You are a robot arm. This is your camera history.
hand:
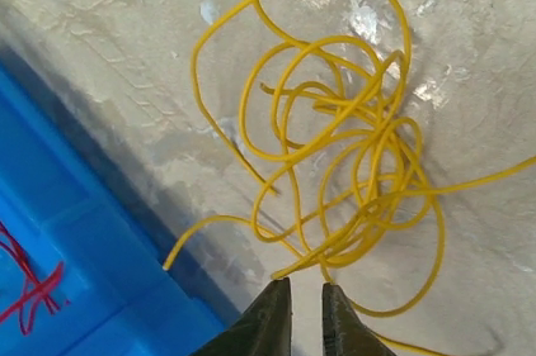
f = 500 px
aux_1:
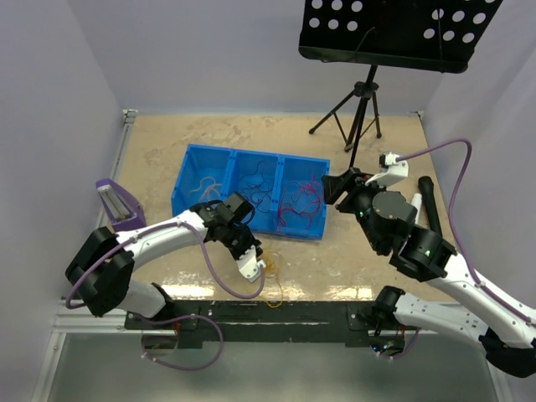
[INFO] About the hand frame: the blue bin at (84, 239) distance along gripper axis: 1.4 inches.
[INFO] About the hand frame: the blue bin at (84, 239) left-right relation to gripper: Left.
